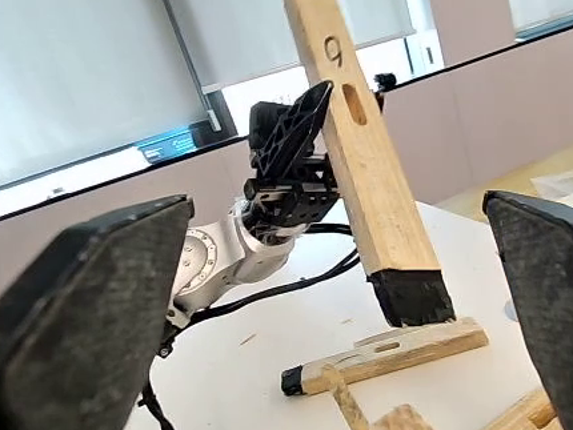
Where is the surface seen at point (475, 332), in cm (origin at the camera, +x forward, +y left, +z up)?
(45.3, -21.7, -13.5)

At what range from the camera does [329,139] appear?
0.783ft

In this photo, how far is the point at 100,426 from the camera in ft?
0.236

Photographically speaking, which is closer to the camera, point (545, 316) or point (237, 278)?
point (545, 316)

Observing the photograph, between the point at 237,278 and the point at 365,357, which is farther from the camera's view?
the point at 365,357

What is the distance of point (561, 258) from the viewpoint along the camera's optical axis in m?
0.066

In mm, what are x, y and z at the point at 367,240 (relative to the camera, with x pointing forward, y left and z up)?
(214, -43, -13)

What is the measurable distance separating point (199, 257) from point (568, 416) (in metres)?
0.293

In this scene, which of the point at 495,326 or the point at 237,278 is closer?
the point at 237,278

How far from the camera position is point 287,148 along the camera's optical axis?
0.269 m

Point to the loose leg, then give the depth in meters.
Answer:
(384, 354), 0.479 meters

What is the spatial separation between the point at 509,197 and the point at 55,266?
89 mm

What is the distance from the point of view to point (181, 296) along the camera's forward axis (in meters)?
0.339

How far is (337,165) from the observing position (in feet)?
0.759

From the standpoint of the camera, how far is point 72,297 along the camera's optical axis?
0.065 meters

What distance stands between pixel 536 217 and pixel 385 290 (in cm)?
13.8

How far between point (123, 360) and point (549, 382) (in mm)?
78

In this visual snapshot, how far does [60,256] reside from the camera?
70mm
